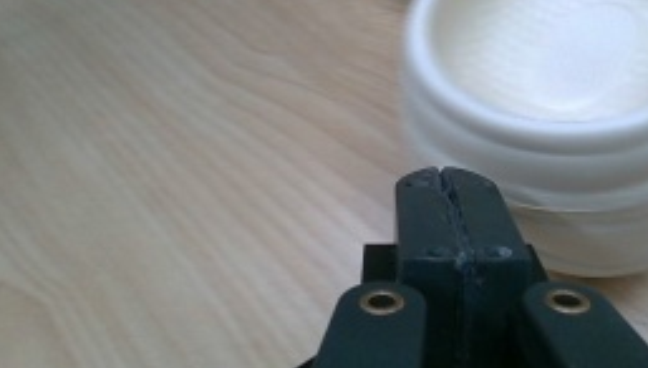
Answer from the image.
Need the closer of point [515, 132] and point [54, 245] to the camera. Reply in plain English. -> For point [515, 132] versus point [54, 245], closer to the camera is point [515, 132].
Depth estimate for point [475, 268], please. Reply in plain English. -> Relative to the camera, point [475, 268] sits at a depth of 7.4 cm.
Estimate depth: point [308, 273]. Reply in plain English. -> From where the picture was taken, point [308, 273] is about 16.9 cm away.
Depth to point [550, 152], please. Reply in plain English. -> The z-distance from the camera to point [550, 152] is 9.5 cm.
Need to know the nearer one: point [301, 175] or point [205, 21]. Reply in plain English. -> Of point [301, 175] and point [205, 21], the camera is closer to point [301, 175].
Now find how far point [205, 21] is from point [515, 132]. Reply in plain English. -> Going straight from point [515, 132] to point [205, 21] covers 19.4 cm.
